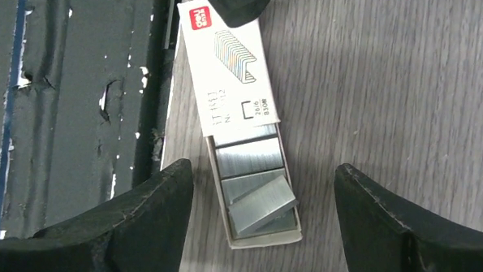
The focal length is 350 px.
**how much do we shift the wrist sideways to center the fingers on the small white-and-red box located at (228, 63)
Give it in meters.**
0.013 meters to the left

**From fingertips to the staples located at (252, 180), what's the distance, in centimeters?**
roughly 0.6 centimeters

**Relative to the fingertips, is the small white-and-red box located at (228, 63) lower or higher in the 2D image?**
higher

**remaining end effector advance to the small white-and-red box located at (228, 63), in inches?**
roughly 1.0 inches

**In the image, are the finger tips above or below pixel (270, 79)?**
below

